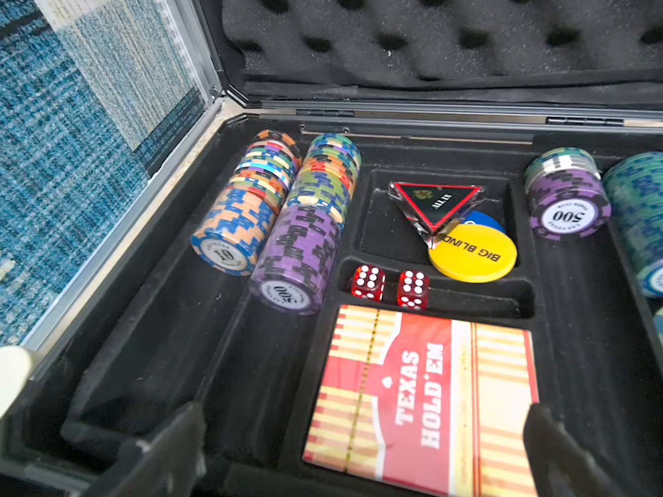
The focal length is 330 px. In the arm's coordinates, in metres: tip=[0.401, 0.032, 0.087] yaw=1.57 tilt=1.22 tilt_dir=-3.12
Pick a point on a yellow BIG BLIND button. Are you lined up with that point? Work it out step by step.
Yellow BIG BLIND button: pixel (472, 252)
Where the gripper would land if lowered straight down: (374, 453)
Offset right in the picture ≈ 0.056 m
Offset up in the picture ≈ 0.087 m
Picture right, in the arm's axes = (cos(yaw), sin(yaw)) = (cos(1.57), sin(1.57)) = (0.001, 1.000)
Picture up, in the arm's axes = (-sin(yaw), cos(yaw)) = (-1.000, 0.001)
Move = offset right × picture right + offset up × picture up = 0.056 × (0.001, 1.000) + 0.087 × (-1.000, 0.001) = (-0.087, 0.056) m
New position = tip + move = (0.401, 0.032) + (-0.087, 0.056) = (0.314, 0.088) m
Distance to move = √((-0.087)² + 0.056²) = 0.103 m
Lined up (within 0.02 m)? 0.103 ≥ 0.02, so no
